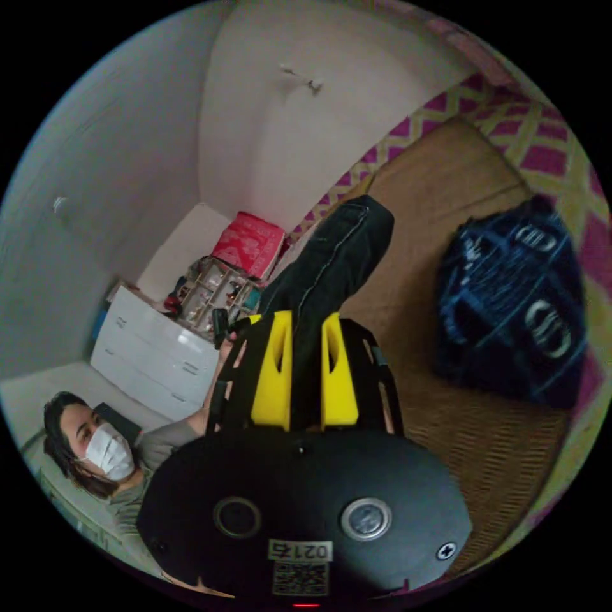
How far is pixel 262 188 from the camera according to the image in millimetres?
2177

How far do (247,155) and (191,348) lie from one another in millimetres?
2750

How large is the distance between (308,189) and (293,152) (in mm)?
511

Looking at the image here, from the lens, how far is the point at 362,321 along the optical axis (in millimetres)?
495

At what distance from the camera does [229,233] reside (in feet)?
8.86

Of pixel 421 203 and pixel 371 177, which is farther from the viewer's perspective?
pixel 371 177

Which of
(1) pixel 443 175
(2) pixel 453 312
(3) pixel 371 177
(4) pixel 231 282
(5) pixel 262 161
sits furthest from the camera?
(4) pixel 231 282

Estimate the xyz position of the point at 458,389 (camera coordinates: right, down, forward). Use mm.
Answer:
(229, 118, 203)

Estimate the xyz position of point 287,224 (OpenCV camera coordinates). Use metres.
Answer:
(-0.337, -1.412, 2.719)

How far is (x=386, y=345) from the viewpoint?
379mm

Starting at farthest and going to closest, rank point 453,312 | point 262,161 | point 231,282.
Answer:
point 231,282 → point 262,161 → point 453,312

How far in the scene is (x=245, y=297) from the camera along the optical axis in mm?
3122

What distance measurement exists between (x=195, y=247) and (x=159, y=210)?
3.131 ft

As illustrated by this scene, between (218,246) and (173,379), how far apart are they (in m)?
2.23

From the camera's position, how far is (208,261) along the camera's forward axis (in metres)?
2.80

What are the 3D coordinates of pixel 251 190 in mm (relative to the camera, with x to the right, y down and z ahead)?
(-848, -1805, 2286)

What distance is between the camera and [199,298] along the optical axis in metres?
2.82

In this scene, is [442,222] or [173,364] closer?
[442,222]

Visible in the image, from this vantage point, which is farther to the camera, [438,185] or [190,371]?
[190,371]

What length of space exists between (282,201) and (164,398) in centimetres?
345.3

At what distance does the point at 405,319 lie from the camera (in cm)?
36.8

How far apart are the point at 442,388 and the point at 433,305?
6.67 inches

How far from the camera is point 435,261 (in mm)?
365
